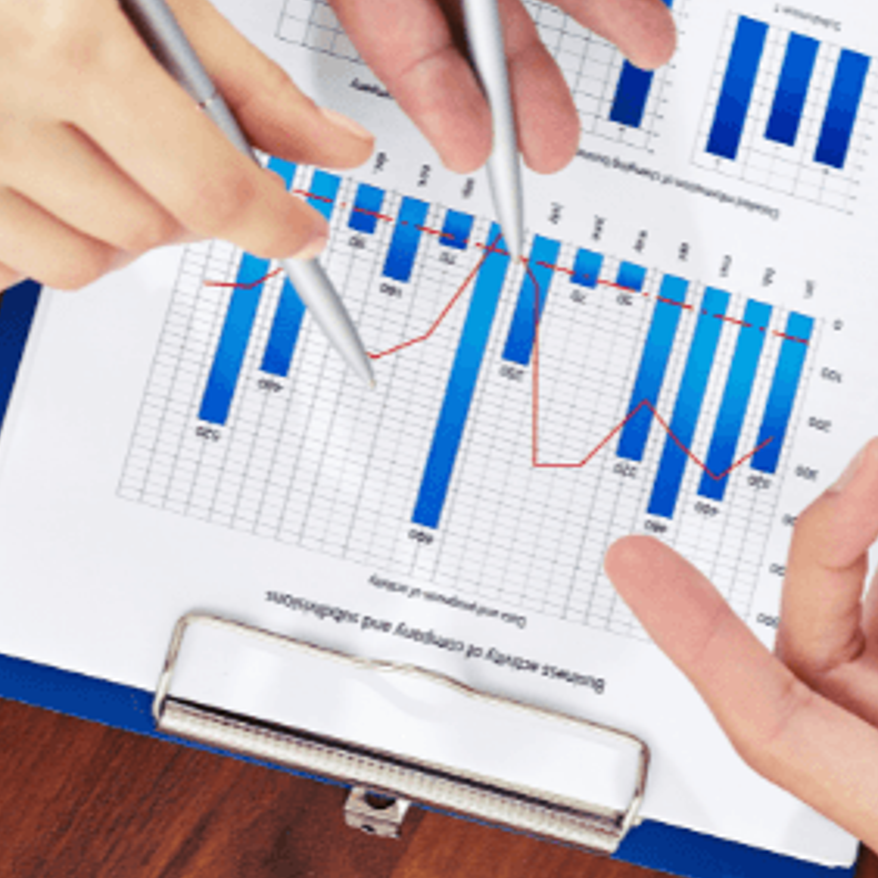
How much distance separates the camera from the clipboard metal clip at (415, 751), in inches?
15.7 inches

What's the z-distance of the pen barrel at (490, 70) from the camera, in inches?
14.3 inches

